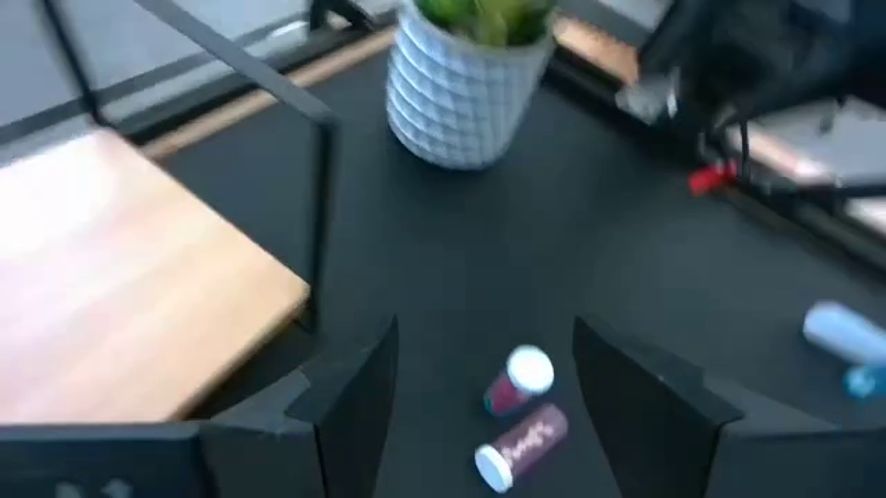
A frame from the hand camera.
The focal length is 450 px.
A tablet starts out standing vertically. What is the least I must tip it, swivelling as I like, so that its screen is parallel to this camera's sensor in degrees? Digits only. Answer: 52
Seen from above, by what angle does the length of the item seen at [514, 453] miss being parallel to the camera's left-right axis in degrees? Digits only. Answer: 32
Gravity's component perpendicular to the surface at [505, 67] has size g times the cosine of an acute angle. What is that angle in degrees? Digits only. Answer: 86
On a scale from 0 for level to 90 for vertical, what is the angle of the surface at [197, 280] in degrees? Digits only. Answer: 1
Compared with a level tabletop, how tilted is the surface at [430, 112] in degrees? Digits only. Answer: 89
